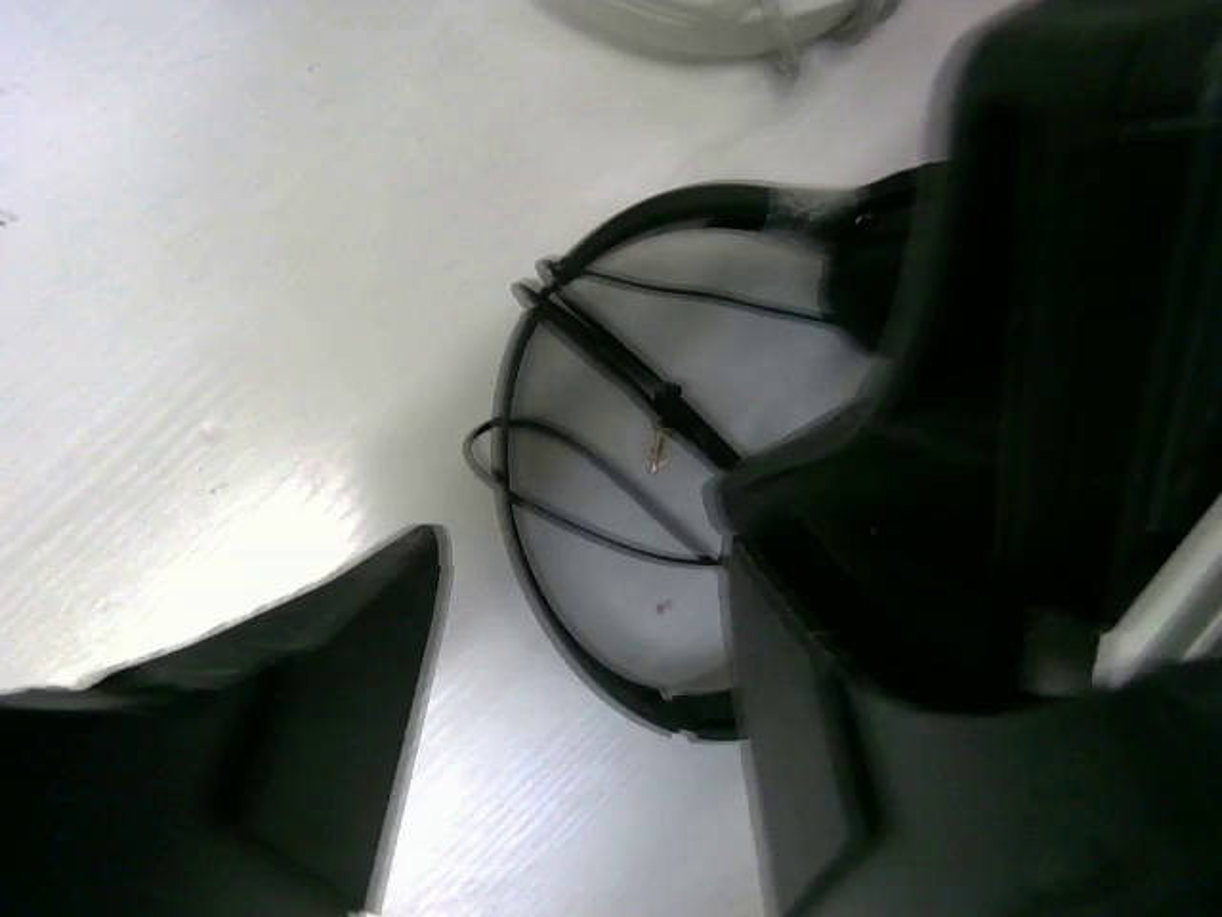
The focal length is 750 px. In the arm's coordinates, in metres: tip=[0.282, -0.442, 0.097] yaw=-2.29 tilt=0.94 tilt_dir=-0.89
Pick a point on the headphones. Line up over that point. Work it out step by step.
Headphones: pixel (821, 218)
Spot straight below the gripper: (533, 529)
Error right in the picture: about 0.075 m
Error up in the picture: about 0.088 m
Picture right, in the arm's axes = (cos(yaw), sin(yaw)) = (cos(-2.29), sin(-2.29)) = (-0.659, -0.752)
Picture up, in the arm's axes = (-sin(yaw), cos(yaw)) = (0.752, -0.659)
Move = error right * picture right + error up * picture up = 0.075 * (-0.659, -0.752) + 0.088 * (0.752, -0.659) = (0.017, -0.114) m
New position = tip + move = (0.282, -0.442) + (0.017, -0.114) = (0.299, -0.556) m
Length of the move = sqrt(0.017^2 + (-0.114)^2) = 0.115 m
Lined up before the move (within 0.02 m)? 0.115 >= 0.02, so no
